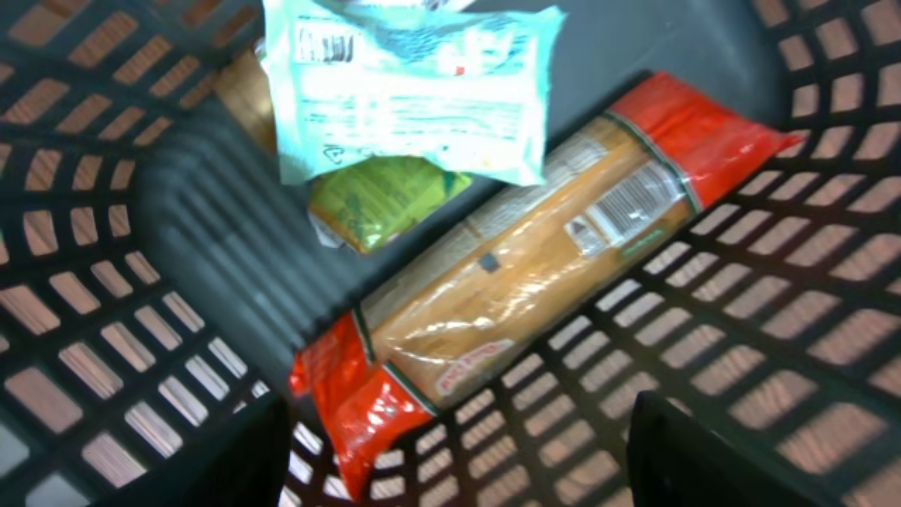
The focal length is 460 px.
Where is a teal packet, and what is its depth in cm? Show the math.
Location: (408, 82)
Edge pixels: (270, 92), (547, 93)
Apparent size = sqrt((547 - 270)^2 + (93 - 92)^2) = 277 px
Actual size ≈ 12.3 cm
Depth = focal length * actual size / apparent size = 460 * 12.3 / 277 = 20.4 cm
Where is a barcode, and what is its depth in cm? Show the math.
Location: (639, 199)
Edge pixels: (601, 230), (672, 174)
Apparent size = sqrt((672 - 601)^2 + (230 - 174)^2) = 90 px
Actual size ≈ 4.7 cm
Depth = focal length * actual size / apparent size = 460 * 4.7 / 90 = 24.0 cm
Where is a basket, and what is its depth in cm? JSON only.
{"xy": [173, 282], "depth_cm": 26.2}
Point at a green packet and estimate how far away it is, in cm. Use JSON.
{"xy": [383, 195], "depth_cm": 22.3}
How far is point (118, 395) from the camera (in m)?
0.194
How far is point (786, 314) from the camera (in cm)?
19.4
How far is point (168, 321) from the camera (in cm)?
24.1
